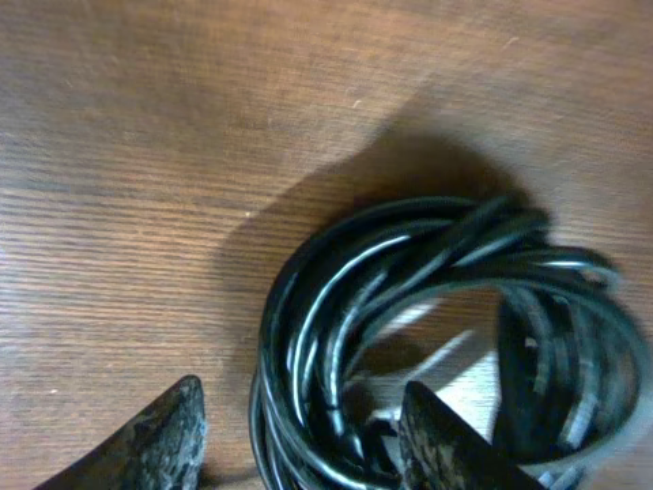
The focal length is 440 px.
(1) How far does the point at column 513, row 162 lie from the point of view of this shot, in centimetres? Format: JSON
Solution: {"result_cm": 13.5}
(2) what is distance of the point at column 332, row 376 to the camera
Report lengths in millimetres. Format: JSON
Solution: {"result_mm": 127}
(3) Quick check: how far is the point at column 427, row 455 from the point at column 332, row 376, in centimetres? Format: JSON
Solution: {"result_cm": 5.2}
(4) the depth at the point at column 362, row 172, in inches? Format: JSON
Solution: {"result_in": 5.0}
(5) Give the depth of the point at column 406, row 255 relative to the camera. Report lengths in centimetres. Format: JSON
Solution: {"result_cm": 12.7}
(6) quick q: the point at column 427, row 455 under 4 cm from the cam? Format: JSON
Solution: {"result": false}
